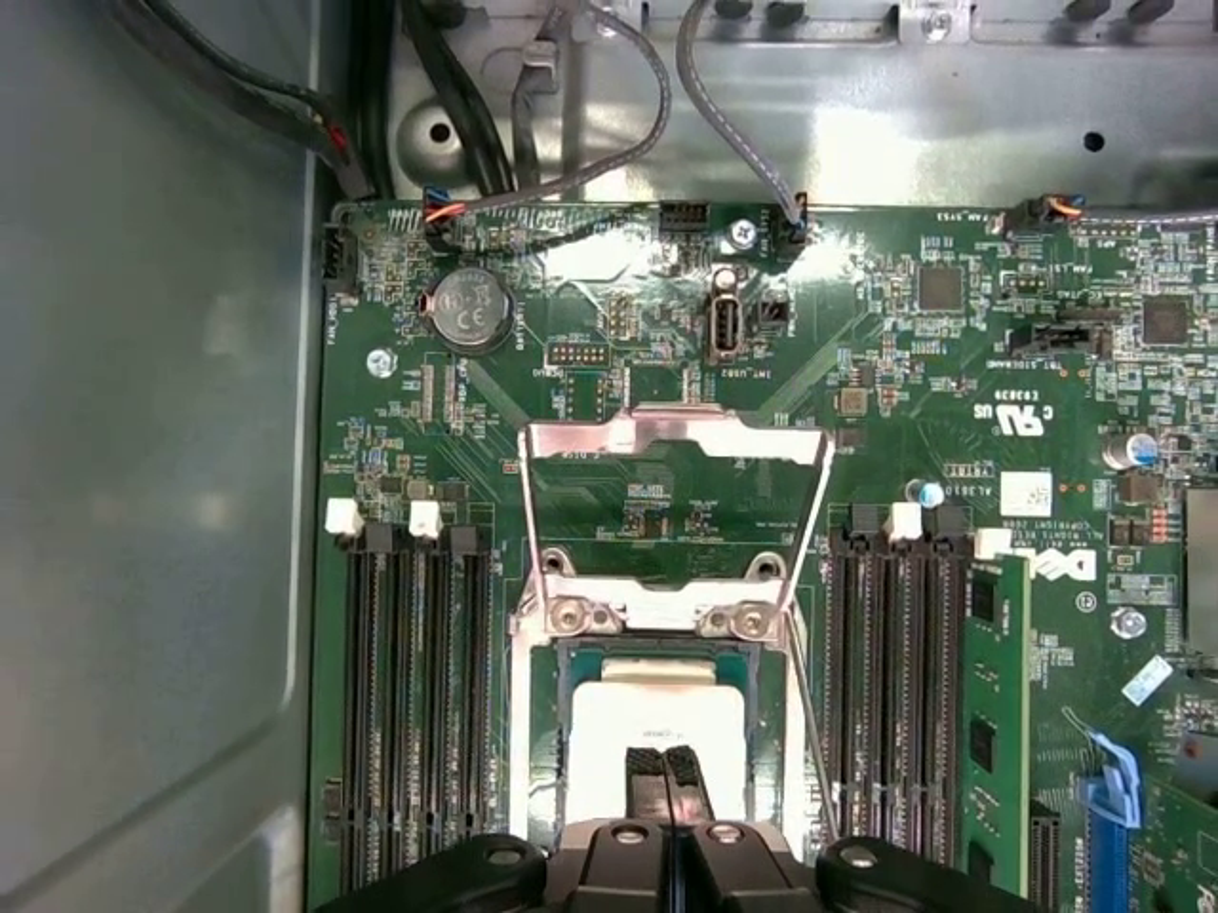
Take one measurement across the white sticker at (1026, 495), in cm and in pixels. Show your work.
Actual span ≈ 1.3 cm
Opposite edges: (1000, 495), (1051, 495)
Span in pixels = 1051 - 1000 = 51 px
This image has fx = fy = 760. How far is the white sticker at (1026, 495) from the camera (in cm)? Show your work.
Distance = focal length · actual span / span in pixels = 760 · 1.3 / 51 = 19.4 cm
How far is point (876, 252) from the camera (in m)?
0.20
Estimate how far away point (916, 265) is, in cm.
19.6
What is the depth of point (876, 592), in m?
0.19
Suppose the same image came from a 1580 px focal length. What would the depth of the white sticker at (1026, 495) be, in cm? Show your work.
Distance = focal length · actual span / span in pixels = 1580 · 1.3 / 51 = 40.3 cm
